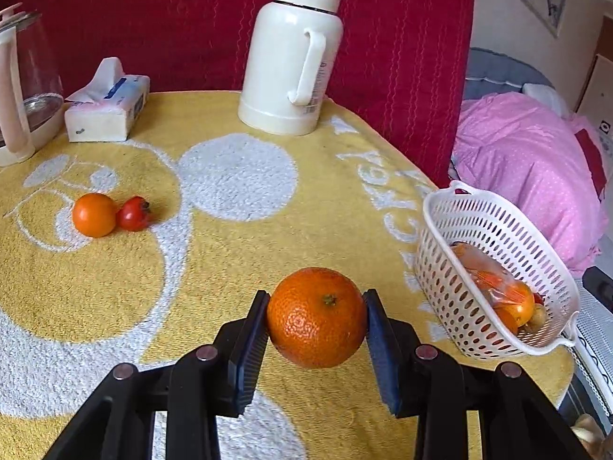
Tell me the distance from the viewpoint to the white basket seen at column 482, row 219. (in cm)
~28.5 centimetres
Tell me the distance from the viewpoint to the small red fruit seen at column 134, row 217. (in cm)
~19.9 centimetres
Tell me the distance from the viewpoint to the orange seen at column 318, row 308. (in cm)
~9.6 centimetres
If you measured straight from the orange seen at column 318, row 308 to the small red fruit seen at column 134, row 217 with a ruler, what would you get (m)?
~0.182 metres
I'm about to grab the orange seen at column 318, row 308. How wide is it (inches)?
~1.5 inches
